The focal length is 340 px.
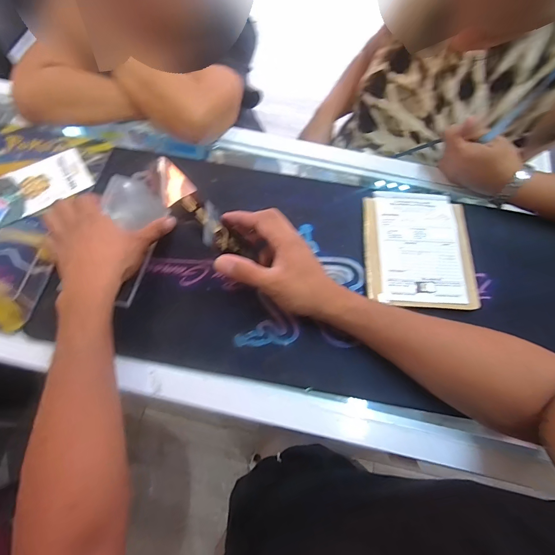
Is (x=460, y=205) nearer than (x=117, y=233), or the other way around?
(x=117, y=233)

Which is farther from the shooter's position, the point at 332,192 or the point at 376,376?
the point at 332,192

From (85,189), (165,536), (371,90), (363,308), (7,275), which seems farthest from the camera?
(165,536)

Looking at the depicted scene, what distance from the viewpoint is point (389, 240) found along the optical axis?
0.459 m

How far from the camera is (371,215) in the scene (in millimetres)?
477

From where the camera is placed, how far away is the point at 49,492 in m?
0.266

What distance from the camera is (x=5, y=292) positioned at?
1.369 feet

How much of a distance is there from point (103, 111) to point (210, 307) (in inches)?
13.86

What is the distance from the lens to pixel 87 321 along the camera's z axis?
12.96 inches

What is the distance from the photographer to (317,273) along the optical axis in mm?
384

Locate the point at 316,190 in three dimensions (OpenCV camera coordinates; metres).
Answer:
(0.058, -0.131, 0.513)

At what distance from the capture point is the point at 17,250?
17.31 inches

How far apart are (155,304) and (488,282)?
431 millimetres

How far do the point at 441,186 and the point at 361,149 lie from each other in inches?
8.10

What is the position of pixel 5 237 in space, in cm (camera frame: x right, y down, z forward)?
(-35.5, -5.2, 44.8)

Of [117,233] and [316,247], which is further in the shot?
[316,247]

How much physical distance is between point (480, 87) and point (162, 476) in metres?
1.452

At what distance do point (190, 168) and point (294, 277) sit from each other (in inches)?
10.35

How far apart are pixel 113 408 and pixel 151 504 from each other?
1.164 meters

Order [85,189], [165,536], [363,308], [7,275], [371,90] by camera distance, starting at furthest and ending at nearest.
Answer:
[165,536] > [371,90] > [85,189] > [7,275] > [363,308]

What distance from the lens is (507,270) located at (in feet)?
1.538

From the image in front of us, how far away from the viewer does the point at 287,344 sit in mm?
415

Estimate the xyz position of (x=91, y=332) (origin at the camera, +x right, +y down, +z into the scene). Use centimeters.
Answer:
(-17.9, 5.3, 32.9)
